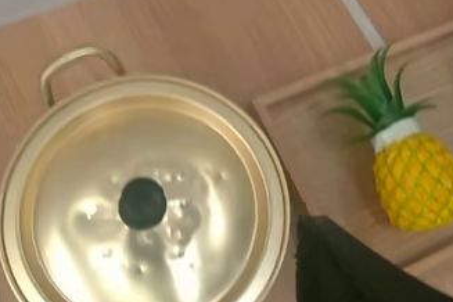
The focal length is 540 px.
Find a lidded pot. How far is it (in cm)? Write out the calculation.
Pixel: (143, 218)
Opposite edges: (7, 170), (277, 272)
Size in pixels = √((277 - 7)² + (272 - 170)²) = 289 px
Real size ≈ 17.1 cm
Distance = focal length × real size / size in pixels = 540 × 17.1 / 289 = 32.0 cm
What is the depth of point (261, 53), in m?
0.448
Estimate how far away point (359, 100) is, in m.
0.374
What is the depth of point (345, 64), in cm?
42.2
